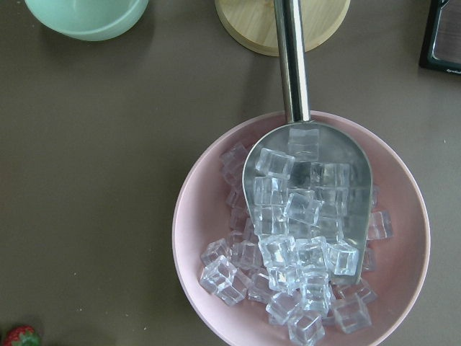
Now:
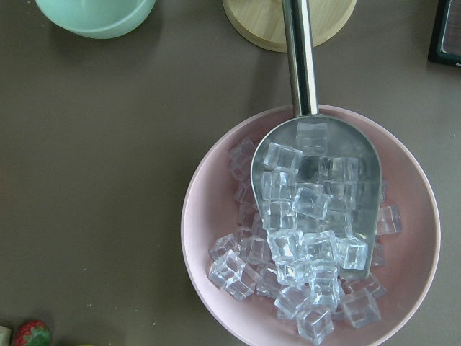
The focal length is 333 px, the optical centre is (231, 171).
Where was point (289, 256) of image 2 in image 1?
[280, 262]
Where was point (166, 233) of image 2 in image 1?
[157, 238]
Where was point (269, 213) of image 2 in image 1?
[260, 218]
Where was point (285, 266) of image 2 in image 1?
[276, 272]
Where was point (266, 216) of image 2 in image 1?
[257, 222]
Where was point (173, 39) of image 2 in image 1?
[165, 42]
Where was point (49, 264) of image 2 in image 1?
[38, 268]
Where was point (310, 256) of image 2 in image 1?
[302, 262]
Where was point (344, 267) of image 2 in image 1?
[335, 272]
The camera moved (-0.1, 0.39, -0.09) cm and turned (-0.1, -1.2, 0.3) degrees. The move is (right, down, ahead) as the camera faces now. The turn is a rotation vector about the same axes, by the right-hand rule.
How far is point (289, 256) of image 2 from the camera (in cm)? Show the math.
In image 1: (280, 262)
Lens distortion: small
Corrected for the turn = (280, 262) rotated by (0.1, 1.2, -0.3) degrees = (288, 261)
Shift in y = 261 − 256 = 5 px, too small to triangulate
Depth ≈ 26.9 cm
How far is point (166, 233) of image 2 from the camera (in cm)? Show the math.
In image 1: (157, 238)
Lens distortion: small
Corrected for the turn = (157, 238) rotated by (0.1, 1.2, -0.3) degrees = (165, 237)
Shift in y = 237 − 233 = 4 px, too small to triangulate
Depth ≈ 36.8 cm
